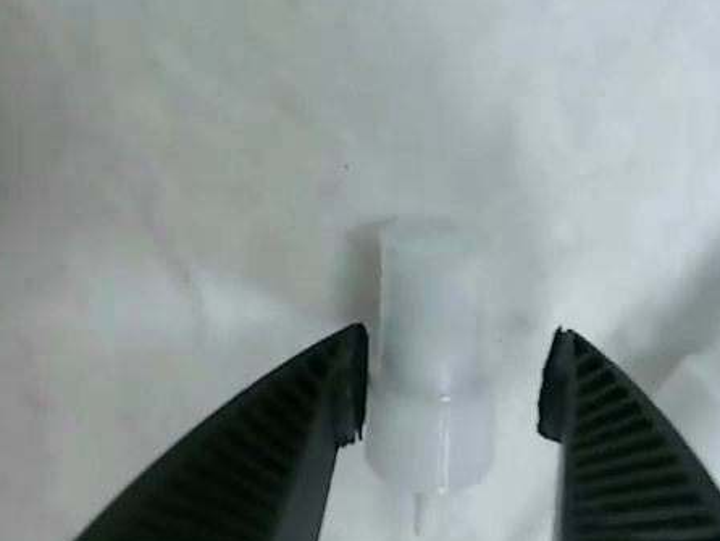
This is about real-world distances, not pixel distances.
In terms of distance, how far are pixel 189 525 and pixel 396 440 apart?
0.161 feet

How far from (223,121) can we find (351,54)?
0.079 feet

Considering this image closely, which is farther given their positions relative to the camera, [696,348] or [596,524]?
[696,348]

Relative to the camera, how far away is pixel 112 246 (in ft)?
0.436

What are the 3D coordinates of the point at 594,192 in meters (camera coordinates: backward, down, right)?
(-0.123, -0.013, 0.041)

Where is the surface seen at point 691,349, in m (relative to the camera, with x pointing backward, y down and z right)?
(-0.137, 0.015, 0.064)

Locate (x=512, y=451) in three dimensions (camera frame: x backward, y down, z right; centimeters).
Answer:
(-14.8, 3.7, 3.1)

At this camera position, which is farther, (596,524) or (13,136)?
(13,136)

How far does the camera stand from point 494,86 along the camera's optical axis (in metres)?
0.118

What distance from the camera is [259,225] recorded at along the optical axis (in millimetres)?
131

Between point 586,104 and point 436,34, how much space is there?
0.089ft

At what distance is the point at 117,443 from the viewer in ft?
0.496

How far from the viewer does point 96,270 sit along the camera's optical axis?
13.5 cm

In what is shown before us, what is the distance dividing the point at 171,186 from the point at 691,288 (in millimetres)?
94

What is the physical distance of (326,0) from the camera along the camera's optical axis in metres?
0.116

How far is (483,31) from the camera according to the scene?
4.54 inches

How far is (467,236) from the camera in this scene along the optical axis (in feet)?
0.421

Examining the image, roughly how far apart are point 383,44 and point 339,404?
2.36 inches

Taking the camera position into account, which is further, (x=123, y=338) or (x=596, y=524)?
(x=123, y=338)

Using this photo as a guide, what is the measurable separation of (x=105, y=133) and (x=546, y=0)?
0.075 m

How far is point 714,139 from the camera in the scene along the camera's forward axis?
119mm
